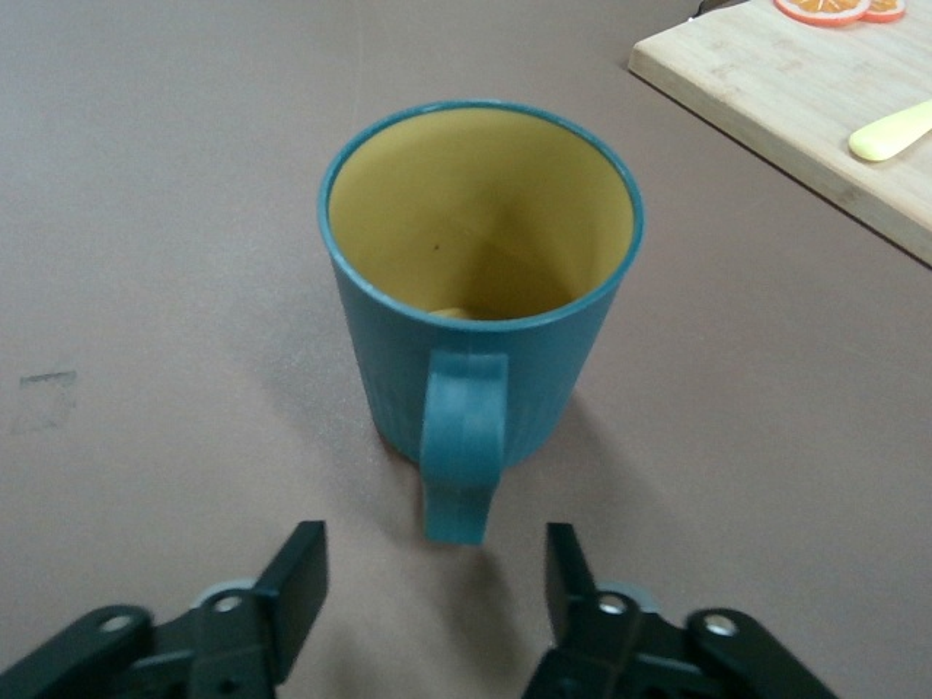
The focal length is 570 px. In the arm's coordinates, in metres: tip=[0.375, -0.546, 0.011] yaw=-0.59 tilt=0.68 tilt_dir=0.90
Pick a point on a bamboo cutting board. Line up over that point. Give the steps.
Bamboo cutting board: pixel (788, 86)
Going straight down, the gripper lands at: (435, 585)
Offset right in the picture: about 0.199 m
Offset up in the picture: about 0.267 m
Picture right, in the arm's axes = (cos(yaw), sin(yaw)) = (cos(-0.59), sin(-0.59)) = (0.831, -0.556)
Picture up, in the arm's axes = (-sin(yaw), cos(yaw)) = (0.556, 0.831)
Move = offset right * picture right + offset up * picture up = 0.199 * (0.831, -0.556) + 0.267 * (0.556, 0.831) = (0.314, 0.111) m
Target = tip + move = (0.375, -0.546) + (0.314, 0.111) = (0.689, -0.435) m
Length of the move = sqrt(0.314^2 + 0.111^2) = 0.333 m
Already lined up (within 0.02 m)? 0.333 >= 0.02, so no
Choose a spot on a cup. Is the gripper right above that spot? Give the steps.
Cup: pixel (481, 222)
Going straight down, the gripper lands at: (435, 585)
Offset right in the picture: about 0.014 m
Offset up in the picture: about 0.113 m
Picture right, in the arm's axes = (cos(yaw), sin(yaw)) = (cos(-0.59), sin(-0.59)) = (0.831, -0.556)
Picture up, in the arm's axes = (-sin(yaw), cos(yaw)) = (0.556, 0.831)
Move = offset right * picture right + offset up * picture up = 0.014 * (0.831, -0.556) + 0.113 * (0.556, 0.831) = (0.074, 0.086) m
Target = tip + move = (0.375, -0.546) + (0.074, 0.086) = (0.449, -0.460) m
Length of the move = sqrt(0.074^2 + 0.086^2) = 0.113 m
Lined up (within 0.02 m)? 0.113 >= 0.02, so no
